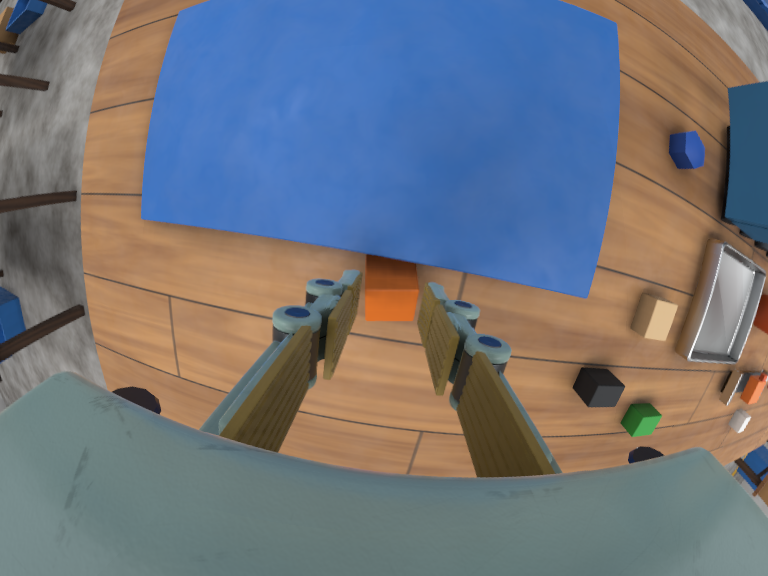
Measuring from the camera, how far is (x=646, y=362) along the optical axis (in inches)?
12.65

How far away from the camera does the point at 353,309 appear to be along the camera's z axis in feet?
0.629

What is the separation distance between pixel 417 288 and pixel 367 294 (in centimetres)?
4.0

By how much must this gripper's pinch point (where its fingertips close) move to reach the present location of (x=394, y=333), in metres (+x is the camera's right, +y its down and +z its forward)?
(0.007, 0.033, 0.118)

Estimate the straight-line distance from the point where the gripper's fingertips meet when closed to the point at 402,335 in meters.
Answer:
0.124

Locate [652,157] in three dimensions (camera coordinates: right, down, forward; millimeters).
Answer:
(319, -155, 247)

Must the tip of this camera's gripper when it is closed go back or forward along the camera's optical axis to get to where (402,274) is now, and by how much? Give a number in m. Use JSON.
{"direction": "forward", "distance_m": 0.052}

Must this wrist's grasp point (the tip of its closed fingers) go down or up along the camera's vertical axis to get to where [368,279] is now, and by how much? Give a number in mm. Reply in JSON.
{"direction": "up", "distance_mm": 21}

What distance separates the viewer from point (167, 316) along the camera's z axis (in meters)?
0.325

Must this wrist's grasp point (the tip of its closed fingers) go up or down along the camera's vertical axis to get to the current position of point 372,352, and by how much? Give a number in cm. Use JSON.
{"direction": "down", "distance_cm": 5.5}

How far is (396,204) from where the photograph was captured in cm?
22.6

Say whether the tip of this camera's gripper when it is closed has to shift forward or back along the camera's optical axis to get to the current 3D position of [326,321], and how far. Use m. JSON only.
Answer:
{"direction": "back", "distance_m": 0.054}

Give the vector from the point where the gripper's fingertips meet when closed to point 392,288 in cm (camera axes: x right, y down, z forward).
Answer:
(0.3, -1.4, 4.1)

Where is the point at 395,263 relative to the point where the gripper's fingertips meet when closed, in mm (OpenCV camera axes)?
(6, -35, 60)

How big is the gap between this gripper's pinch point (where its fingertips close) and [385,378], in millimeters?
159

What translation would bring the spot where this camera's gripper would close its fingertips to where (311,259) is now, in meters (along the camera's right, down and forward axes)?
(-0.075, -0.042, 0.099)

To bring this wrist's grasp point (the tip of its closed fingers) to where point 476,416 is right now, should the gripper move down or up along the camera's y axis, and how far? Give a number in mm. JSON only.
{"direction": "down", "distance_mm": 33}

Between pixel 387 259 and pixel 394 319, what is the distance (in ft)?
0.172

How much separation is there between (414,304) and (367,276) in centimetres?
4.5

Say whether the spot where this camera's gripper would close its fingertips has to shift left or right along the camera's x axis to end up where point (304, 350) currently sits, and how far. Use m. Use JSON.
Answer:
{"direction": "left", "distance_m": 0.034}
